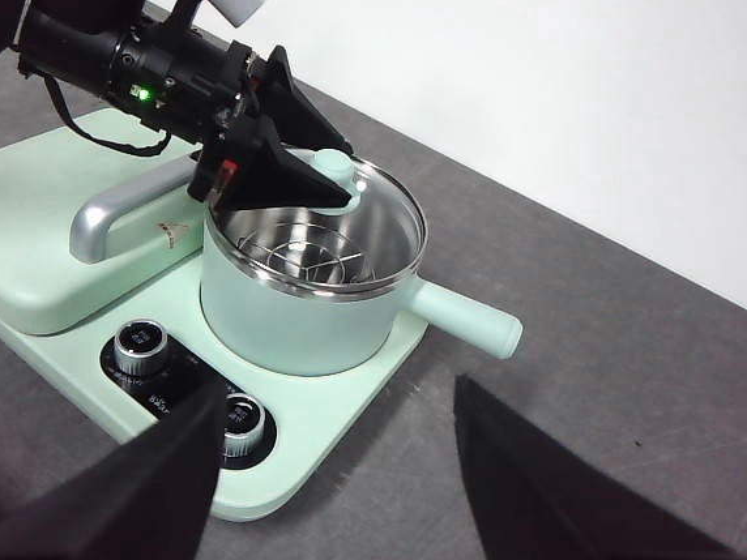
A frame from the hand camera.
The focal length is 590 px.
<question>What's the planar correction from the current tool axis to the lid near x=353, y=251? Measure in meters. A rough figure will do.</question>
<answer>Go 0.01 m right and 0.09 m down.</answer>
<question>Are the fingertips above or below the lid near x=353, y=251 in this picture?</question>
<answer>The fingertips appear below the lid near x=353, y=251 in the picture.</answer>
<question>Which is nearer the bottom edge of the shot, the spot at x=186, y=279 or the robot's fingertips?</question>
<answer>The robot's fingertips are closer to the bottom edge than the spot at x=186, y=279.</answer>
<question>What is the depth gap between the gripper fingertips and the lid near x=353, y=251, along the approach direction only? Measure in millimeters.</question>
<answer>334 mm along the approach axis.</answer>
